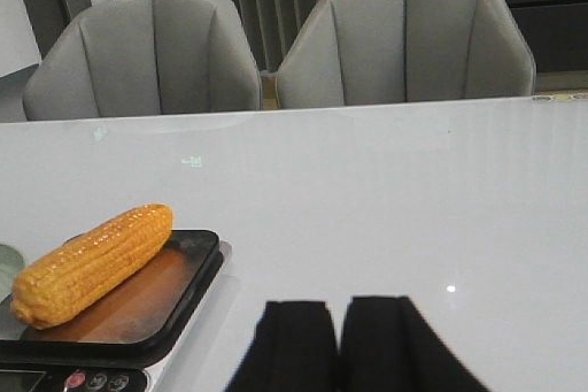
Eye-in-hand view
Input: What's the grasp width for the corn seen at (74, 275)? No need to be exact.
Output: Approximately 4 centimetres
